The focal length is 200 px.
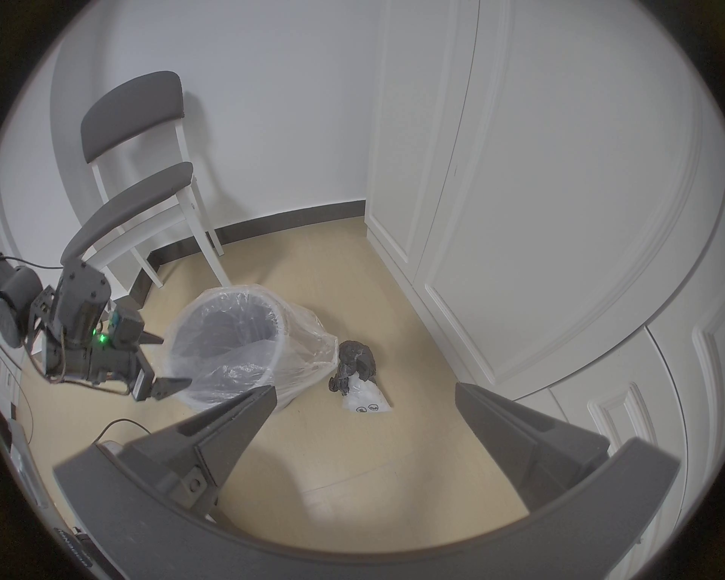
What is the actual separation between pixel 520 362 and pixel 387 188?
1.899 ft

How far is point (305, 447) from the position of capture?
36.1 cm

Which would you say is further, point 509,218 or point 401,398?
point 401,398

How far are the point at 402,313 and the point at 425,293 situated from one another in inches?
5.21

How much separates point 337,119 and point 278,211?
0.483 metres

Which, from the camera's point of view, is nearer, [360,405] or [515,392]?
[515,392]

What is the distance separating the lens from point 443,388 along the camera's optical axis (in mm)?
470

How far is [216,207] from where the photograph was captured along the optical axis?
0.695m

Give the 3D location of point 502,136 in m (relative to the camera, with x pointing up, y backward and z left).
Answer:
(0.229, -0.202, -0.209)

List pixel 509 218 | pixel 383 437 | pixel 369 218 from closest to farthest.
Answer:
pixel 509 218, pixel 383 437, pixel 369 218

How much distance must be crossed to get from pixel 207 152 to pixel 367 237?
77.1 cm

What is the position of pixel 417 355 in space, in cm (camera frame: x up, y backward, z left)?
(-18.8, -53.3, -15.8)

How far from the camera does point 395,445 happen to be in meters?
0.375

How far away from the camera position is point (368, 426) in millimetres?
404

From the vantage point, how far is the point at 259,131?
1.835 feet

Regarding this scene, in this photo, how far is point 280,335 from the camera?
0.292 m

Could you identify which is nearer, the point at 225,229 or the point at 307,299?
the point at 307,299

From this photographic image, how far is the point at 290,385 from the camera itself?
27.7 centimetres

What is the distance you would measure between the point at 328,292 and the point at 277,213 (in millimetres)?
499

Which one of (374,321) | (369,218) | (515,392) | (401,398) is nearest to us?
(515,392)

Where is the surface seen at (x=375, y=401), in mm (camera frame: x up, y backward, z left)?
(-246, -396, -29)

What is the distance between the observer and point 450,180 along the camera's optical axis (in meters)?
0.335
